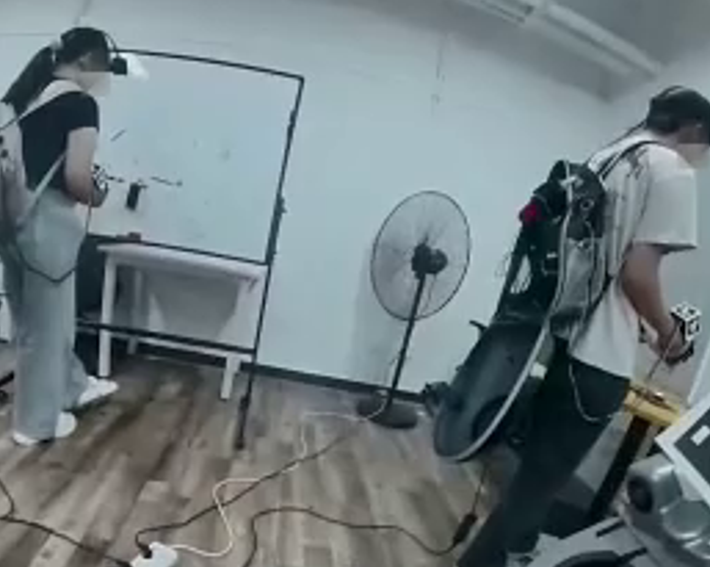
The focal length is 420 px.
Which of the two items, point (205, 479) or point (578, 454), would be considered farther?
point (205, 479)

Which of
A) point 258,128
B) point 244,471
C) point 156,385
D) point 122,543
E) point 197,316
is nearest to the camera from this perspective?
point 122,543

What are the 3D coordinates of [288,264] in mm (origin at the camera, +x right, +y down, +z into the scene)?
(-435, -135, 2774)

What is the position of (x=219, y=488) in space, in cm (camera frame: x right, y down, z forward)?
(-51.5, 76.2, 139.5)

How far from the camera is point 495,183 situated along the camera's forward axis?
3001mm

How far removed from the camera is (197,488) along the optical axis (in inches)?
53.23

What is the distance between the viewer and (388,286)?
257.6cm

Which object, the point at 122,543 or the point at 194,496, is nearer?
the point at 122,543

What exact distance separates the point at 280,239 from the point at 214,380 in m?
1.01

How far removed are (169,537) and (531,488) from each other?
1.12 meters

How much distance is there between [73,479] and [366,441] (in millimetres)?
1474

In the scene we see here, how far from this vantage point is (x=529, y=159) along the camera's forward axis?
3.04 m

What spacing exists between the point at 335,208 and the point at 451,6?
1738mm

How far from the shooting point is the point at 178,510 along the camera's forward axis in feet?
3.92

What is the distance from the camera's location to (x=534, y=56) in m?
3.02

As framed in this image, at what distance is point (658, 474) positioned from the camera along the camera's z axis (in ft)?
0.48

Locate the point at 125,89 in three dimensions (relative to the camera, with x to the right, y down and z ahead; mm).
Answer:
(-1024, -938, 1769)

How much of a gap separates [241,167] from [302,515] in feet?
5.02

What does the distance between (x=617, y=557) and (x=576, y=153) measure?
3544mm

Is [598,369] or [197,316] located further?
[197,316]

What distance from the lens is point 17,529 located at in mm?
866

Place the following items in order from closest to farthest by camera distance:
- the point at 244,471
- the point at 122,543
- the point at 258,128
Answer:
1. the point at 122,543
2. the point at 244,471
3. the point at 258,128

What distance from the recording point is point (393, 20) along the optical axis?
281.5 cm
